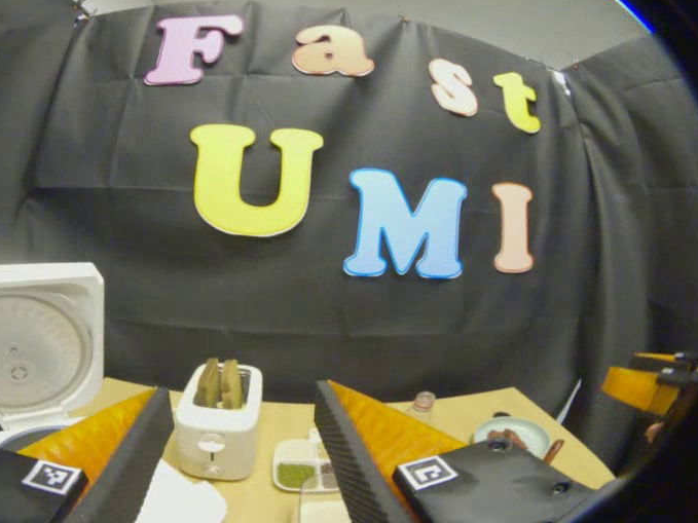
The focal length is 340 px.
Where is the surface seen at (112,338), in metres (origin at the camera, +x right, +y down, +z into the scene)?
(-0.644, 0.265, 0.721)

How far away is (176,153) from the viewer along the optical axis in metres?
0.733

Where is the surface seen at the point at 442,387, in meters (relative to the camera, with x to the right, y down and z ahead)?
(0.343, 0.467, 1.001)

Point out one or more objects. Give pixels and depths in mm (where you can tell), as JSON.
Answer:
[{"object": "plate", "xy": [514, 434]}, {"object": "rice cooker", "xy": [171, 521]}, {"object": "toaster", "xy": [219, 423], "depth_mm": 416}, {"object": "open lid", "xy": [10, 340], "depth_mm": 208}]

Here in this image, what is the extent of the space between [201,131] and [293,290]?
0.549 meters

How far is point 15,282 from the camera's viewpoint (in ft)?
0.653

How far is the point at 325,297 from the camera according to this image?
34.42 inches

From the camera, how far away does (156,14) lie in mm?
657

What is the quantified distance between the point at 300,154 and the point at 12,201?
84.6 cm

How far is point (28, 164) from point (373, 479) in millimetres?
1096

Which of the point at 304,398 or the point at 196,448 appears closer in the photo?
the point at 196,448

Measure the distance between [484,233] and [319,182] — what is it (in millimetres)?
552

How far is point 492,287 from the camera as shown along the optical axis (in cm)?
100.1

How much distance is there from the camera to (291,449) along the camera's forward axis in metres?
0.560

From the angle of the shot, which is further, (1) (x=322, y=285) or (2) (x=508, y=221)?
(2) (x=508, y=221)

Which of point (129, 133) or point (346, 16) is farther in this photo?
point (346, 16)

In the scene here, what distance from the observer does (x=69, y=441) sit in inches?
2.56

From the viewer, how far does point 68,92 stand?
0.597 m
